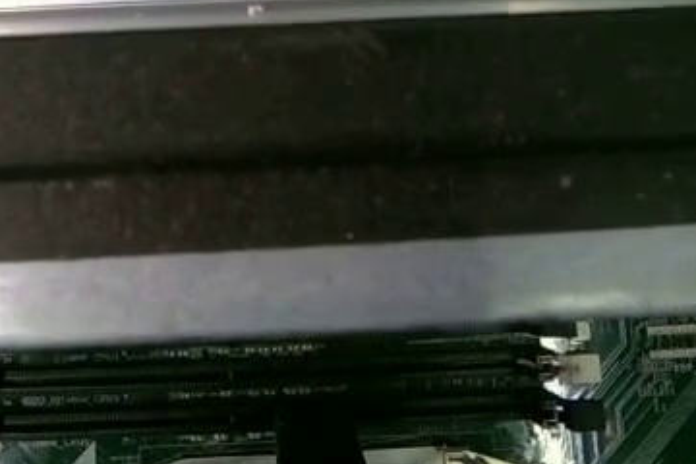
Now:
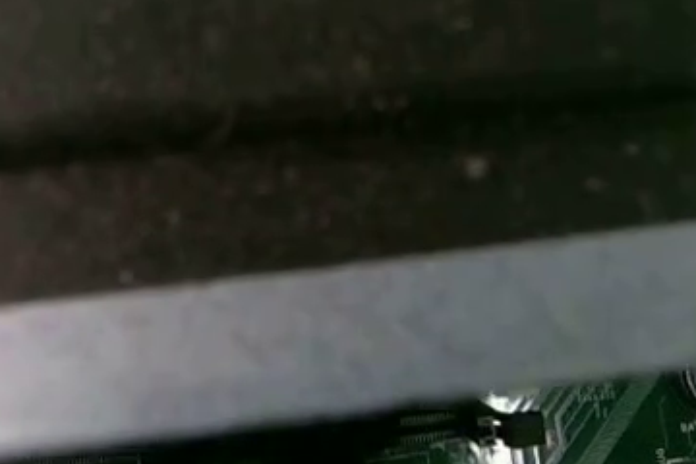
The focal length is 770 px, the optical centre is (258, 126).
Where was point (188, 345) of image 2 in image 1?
[383, 278]
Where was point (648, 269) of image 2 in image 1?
[673, 251]
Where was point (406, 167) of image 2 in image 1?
[521, 178]
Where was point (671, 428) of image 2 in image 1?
out of view
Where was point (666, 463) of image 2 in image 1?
out of view
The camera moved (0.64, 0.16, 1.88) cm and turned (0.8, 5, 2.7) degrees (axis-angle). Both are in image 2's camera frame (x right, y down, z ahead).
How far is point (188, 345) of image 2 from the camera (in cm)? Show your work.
Match in image 1: (383, 278)
Lens distortion: small
Without the rotation = (383, 278) rotated by (-0.8, -5, -2.7) degrees = (322, 283)
Shift in x = 322 − 188 = 134 px
Pixels from centre = 322 − 258 = 64 px
Depth = (focal length × move right − pixels from centre × move ahead) ÷ shift = (770 × 0.64 − 64 × 1.88) ÷ 134 = (492.8 − 120.32) ÷ 134 = 372.48 ÷ 134 = 2.8 cm
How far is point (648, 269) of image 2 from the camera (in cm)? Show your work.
Match in image 1: (673, 251)
Lens distortion: small
Without the rotation = (673, 251) rotated by (-0.8, -5, -2.7) degrees = (596, 239)
Shift in x = 596 − 648 = -52 px
Pixels from centre = 596 − 258 = 338 px
Depth = (focal length × move right − pixels from centre × move ahead) ÷ shift = (770 × 0.64 − 338 × 1.88) ÷ (-52) = (492.8 − 635.44) ÷ (-52) = -142.64 ÷ (-52) = 2.7 cm
